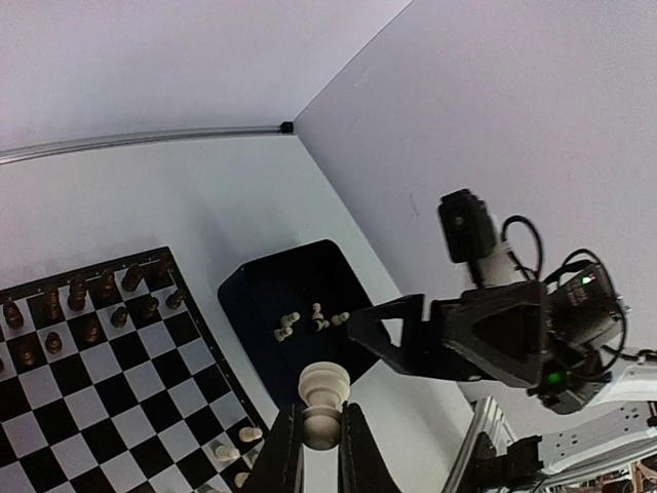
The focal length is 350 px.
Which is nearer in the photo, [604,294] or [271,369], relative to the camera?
[604,294]

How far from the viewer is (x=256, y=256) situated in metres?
0.475

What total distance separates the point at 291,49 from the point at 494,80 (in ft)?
1.131

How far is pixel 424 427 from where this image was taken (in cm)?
51.2

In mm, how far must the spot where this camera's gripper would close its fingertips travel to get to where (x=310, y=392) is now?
9

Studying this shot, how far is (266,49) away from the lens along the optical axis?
475mm

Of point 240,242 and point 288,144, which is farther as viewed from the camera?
point 288,144

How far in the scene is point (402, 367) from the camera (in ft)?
0.822

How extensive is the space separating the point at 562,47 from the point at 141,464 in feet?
2.532

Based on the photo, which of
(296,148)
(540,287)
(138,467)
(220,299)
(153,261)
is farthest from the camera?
(296,148)

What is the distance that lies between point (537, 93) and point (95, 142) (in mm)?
675

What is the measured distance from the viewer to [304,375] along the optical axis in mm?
104

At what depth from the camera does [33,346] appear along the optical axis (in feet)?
0.730

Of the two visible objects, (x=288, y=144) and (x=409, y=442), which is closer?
(x=409, y=442)

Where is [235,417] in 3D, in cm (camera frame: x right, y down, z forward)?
(-8.5, 18.0, 31.9)

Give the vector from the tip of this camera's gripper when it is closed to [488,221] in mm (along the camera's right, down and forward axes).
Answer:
(127, -67, 148)

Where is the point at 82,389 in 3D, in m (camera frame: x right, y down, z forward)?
(-0.204, 0.129, 0.236)

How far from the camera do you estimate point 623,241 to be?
1.425 ft

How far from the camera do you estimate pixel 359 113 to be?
0.659 meters

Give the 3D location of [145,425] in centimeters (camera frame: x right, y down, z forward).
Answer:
(-15.5, 16.5, 25.7)

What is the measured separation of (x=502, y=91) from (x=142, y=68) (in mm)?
548

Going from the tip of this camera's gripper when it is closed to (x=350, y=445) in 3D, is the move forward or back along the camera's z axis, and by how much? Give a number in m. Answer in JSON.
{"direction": "back", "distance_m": 0.023}

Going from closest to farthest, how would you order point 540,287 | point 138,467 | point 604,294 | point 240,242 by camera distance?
point 540,287 < point 604,294 < point 138,467 < point 240,242

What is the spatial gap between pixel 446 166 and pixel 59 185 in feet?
1.956

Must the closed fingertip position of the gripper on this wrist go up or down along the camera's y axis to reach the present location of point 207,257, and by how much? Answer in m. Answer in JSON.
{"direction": "up", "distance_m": 0.032}

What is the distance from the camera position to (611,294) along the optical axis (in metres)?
0.211

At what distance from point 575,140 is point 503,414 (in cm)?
58.0
